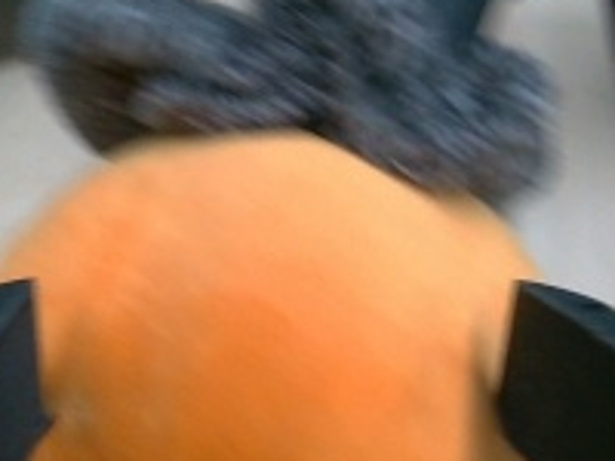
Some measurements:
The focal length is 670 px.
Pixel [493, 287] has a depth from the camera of 120 millimetres.
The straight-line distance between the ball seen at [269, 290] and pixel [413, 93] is 60 millimetres.
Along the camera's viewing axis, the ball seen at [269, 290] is 96 millimetres out.
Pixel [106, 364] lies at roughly 92 millimetres from the camera.
